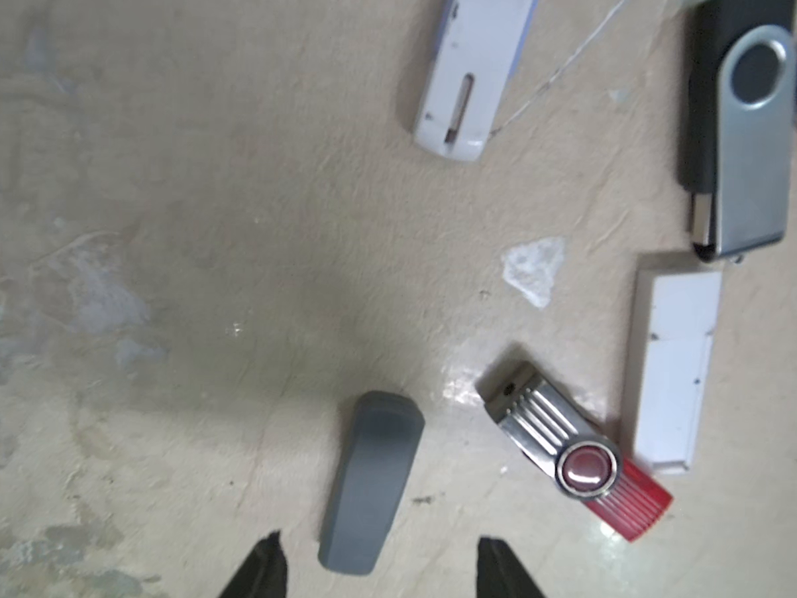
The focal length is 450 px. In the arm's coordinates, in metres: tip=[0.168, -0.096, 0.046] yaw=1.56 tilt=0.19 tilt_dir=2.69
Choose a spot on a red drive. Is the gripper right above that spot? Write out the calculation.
Red drive: at (540, 418)
Going straight down, the gripper lands at: (384, 477)
Error right in the image ≈ 0.040 m
Error up in the image ≈ 0.016 m
Image right, in the arm's axes = (cos(yaw), sin(yaw)) = (cos(1.56), sin(1.56)) = (0.011, 1.000)
Image up, in the arm's axes = (-sin(yaw), cos(yaw)) = (-1.000, 0.011)
Move = error right × image right + error up × image up = 0.040 × (0.011, 1.000) + 0.016 × (-1.000, 0.011) = (-0.016, 0.040) m
New position = tip + move = (0.168, -0.096) + (-0.016, 0.040) = (0.152, -0.056) m
Distance to move = √((-0.016)² + 0.040²) = 0.043 m
Lined up (within 0.02 m)? 0.043 ≥ 0.02, so no
